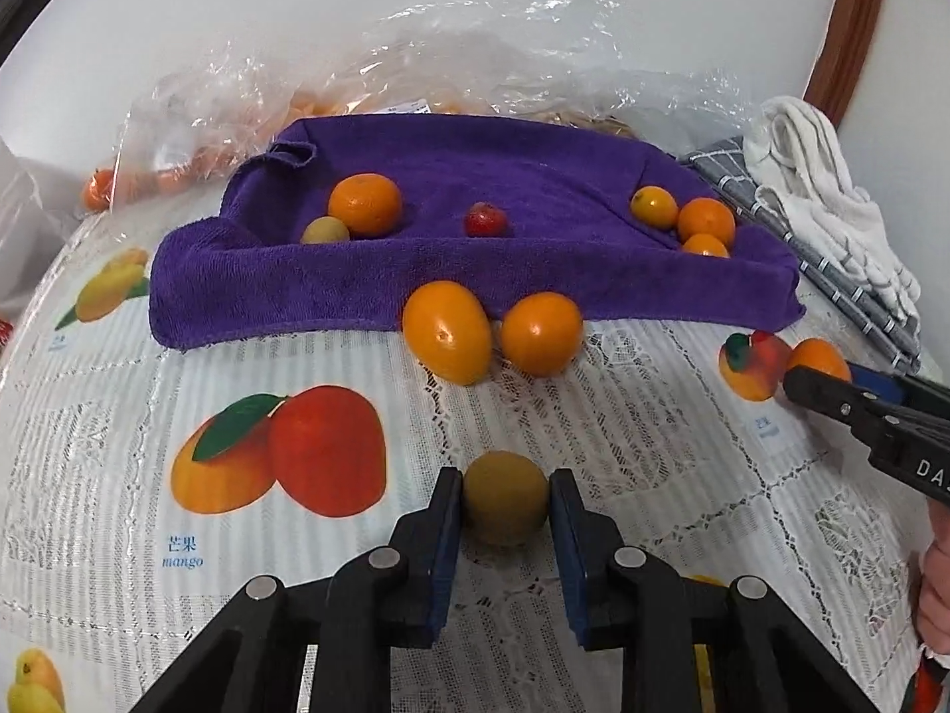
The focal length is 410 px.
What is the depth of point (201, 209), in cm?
21.1
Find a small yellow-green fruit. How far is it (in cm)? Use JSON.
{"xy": [505, 490], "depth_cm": 10.8}
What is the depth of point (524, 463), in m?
0.115
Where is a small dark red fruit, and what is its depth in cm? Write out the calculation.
Position in the image: (483, 220)
Endpoints: (464, 219), (508, 219)
Size in pixels = 508 − 464 = 44 px
Physical size ≈ 2.3 cm
Distance = focal length × physical size ÷ size in pixels = 410 × 2.3 ÷ 44 = 21.4 cm
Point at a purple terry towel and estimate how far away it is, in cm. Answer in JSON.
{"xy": [236, 274], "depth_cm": 13.1}
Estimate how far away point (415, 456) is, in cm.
13.4
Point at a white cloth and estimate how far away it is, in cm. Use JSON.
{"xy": [796, 163], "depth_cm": 30.1}
